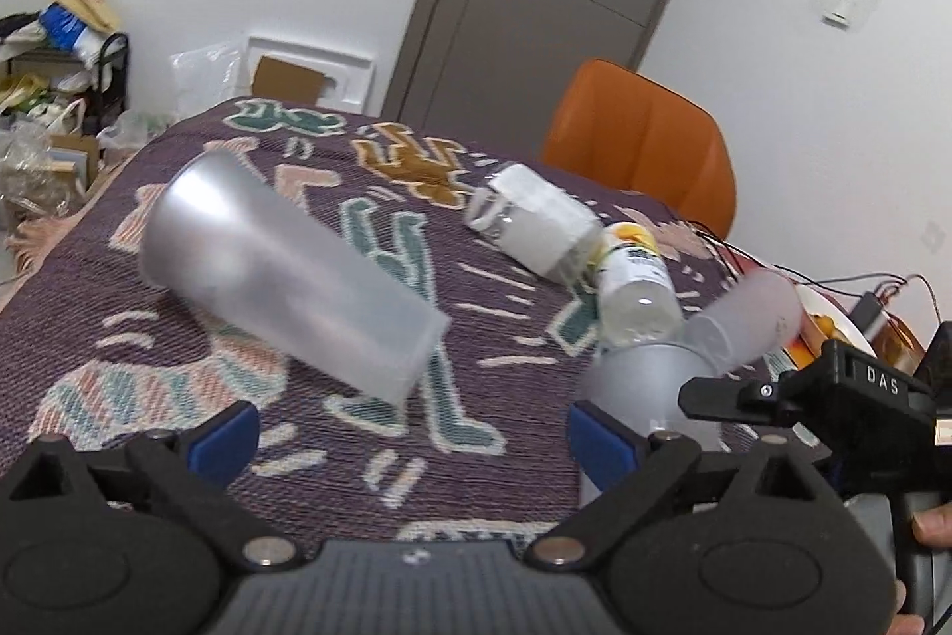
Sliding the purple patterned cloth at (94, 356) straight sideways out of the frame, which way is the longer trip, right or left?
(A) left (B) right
(B)
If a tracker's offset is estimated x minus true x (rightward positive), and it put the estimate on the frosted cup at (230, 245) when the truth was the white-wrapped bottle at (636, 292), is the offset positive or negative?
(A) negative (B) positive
(A)
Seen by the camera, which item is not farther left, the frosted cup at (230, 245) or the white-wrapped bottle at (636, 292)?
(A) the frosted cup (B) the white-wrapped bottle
(B)
